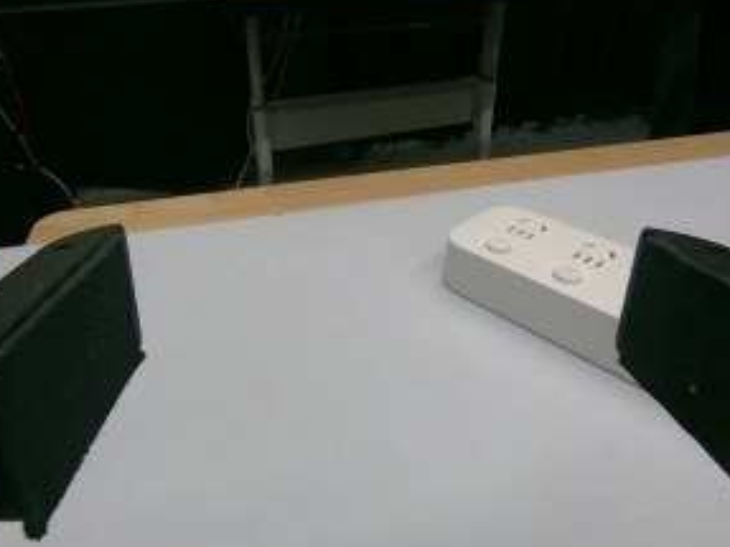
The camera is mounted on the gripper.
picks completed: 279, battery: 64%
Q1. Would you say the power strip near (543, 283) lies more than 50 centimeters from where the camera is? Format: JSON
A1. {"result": false}

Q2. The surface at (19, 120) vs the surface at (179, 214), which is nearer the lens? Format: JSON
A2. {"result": "surface at (179, 214)"}

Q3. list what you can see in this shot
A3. Two dark gripper fingers, a white power strip, a pale-topped table with a wood-coloured edge, and a metal frame with some cables in the dark background.

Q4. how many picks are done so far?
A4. 279 picks

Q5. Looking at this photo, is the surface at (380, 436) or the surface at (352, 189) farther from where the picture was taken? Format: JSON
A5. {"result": "surface at (352, 189)"}

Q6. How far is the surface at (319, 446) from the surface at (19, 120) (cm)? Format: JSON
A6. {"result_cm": 181.0}

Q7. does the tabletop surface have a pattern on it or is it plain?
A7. It's plain, with no obvious pattern on the pale surface.

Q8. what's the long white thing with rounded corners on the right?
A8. It's a power strip.

